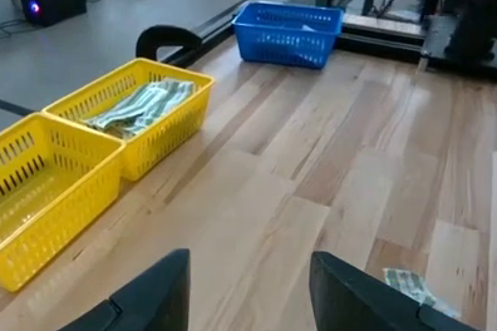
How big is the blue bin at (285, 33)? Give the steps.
Real size ~ 14.3 cm
Edge pixels: (234, 30), (334, 39)
Apparent size = sqrt((334 - 234)**2 + (39 - 30)**2) = 100 px
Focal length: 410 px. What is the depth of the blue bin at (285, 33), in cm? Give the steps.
Distance from the camera = focal length * real size / apparent size = 410 * 14.3 / 100 = 58.6 cm
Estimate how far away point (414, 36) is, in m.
0.656
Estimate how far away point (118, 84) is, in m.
0.467
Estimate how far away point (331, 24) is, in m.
0.626
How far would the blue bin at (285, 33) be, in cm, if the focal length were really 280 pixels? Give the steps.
Distance from the camera = focal length * real size / apparent size = 280 * 14.3 / 100 = 40.0 cm
